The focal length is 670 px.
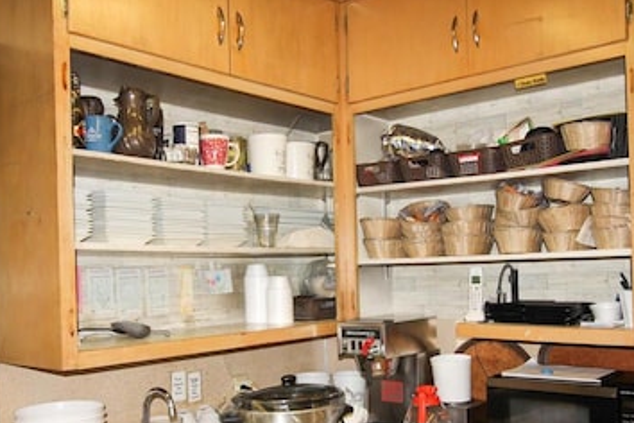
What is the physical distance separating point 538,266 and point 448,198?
1.53 feet

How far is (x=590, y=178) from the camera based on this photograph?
7.84 feet

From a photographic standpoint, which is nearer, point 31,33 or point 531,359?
point 31,33

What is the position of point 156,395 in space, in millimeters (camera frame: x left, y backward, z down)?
(498, -2050, 571)

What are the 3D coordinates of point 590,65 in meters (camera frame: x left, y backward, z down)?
(-0.86, -2.15, -0.45)

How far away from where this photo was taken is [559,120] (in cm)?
250

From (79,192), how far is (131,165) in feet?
0.60

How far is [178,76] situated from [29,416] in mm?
1121

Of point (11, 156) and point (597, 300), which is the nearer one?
point (11, 156)

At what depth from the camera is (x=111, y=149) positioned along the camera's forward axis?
2.05 metres

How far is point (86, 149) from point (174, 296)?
68 centimetres

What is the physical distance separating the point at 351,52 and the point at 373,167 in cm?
47

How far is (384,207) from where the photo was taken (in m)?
2.85

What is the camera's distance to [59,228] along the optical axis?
1812 millimetres

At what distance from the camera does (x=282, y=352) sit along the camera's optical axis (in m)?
2.81

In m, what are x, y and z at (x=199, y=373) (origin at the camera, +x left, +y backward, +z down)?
(0.44, -2.50, 0.61)

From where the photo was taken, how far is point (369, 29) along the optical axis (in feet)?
8.78

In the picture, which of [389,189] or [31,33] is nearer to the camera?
[31,33]

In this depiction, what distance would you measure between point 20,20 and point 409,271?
5.62ft

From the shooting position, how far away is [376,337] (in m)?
2.43

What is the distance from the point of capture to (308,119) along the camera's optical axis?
2.80 meters
